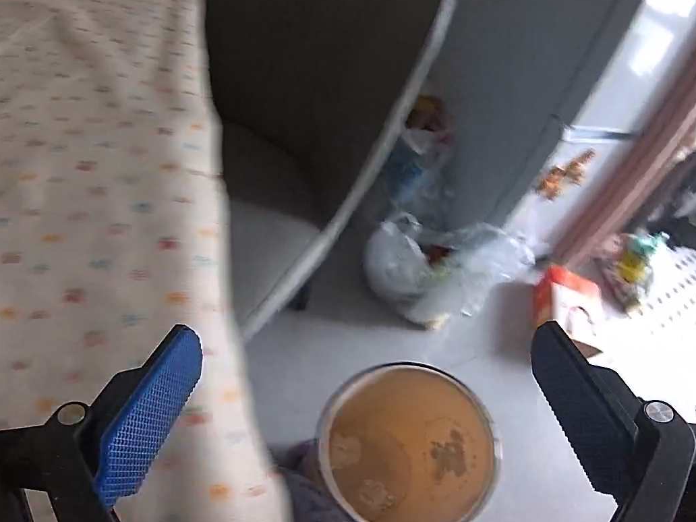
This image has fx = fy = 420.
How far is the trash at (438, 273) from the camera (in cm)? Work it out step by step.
True size ≈ 32.6 cm
Opposite edges: (363, 263), (500, 282)
Apparent size = √((500 − 363)² + (282 − 263)²) = 138 px
Depth = focal length × true size / apparent size = 420 × 32.6 / 138 = 99.2 cm
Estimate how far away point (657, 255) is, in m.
1.333
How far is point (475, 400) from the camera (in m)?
0.513
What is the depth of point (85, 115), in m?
0.234
